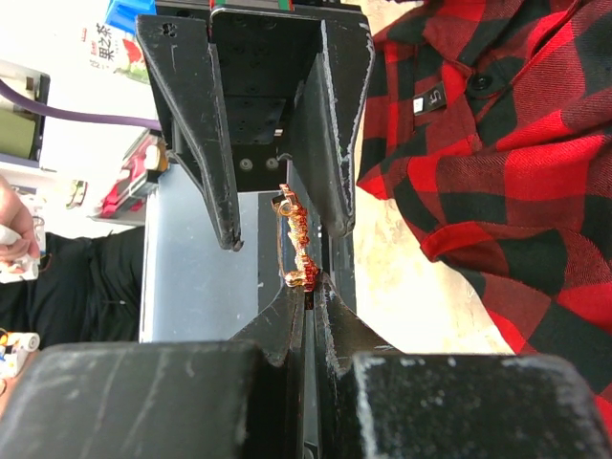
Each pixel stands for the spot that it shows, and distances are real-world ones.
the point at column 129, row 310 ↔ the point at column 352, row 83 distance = 99.6 centimeters
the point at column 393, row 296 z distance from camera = 30.7 centimeters
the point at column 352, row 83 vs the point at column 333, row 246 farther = The point at column 333, row 246
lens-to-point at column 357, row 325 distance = 9.1 centimeters
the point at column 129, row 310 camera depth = 96.5 centimeters
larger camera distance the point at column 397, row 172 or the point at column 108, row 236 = The point at column 108, row 236
